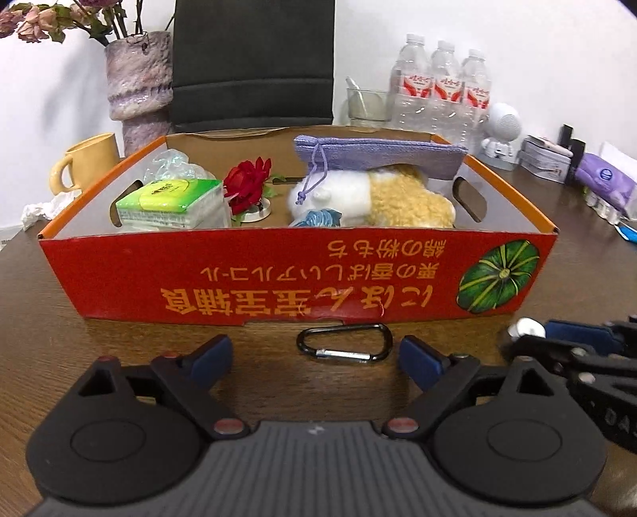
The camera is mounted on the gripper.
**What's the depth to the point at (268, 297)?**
Close to 156 millimeters.

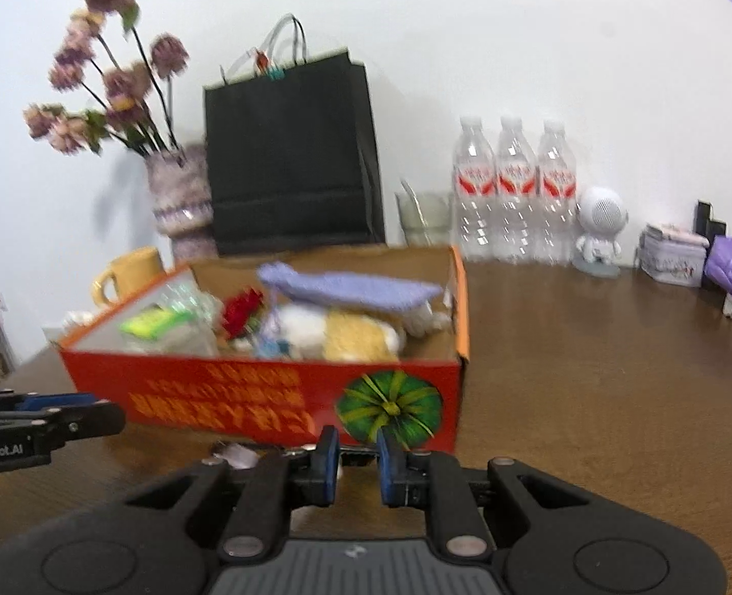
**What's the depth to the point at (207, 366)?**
Close to 210 millimeters.

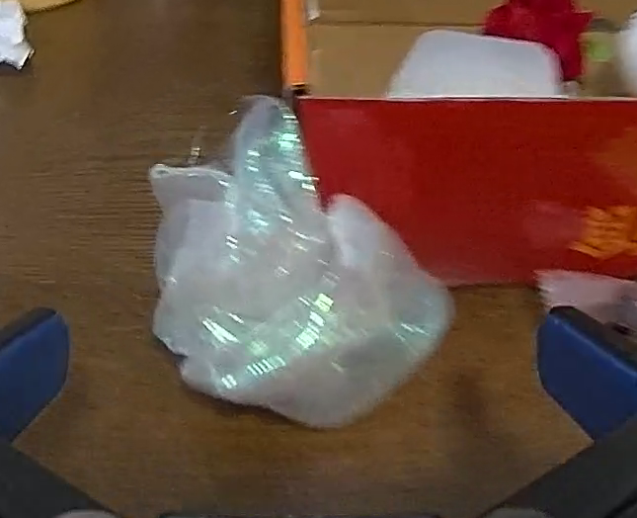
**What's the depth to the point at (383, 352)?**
Close to 169 millimeters.

